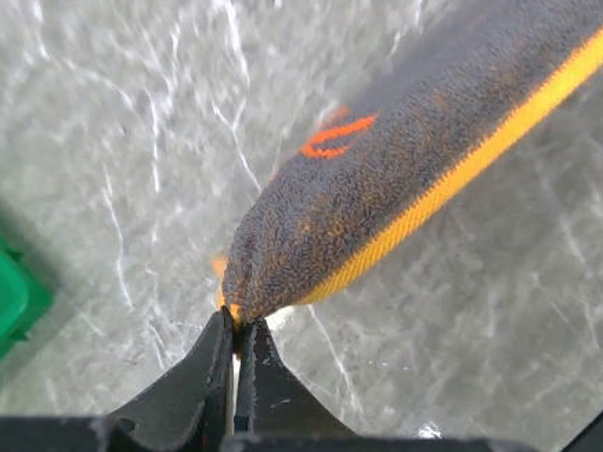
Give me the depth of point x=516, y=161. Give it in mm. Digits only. 437
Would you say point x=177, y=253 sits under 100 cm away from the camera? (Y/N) Y
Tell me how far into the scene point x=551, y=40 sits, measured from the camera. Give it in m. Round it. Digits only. 0.16
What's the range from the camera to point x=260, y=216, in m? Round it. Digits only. 0.15
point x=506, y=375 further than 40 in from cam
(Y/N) N
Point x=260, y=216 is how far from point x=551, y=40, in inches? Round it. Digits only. 4
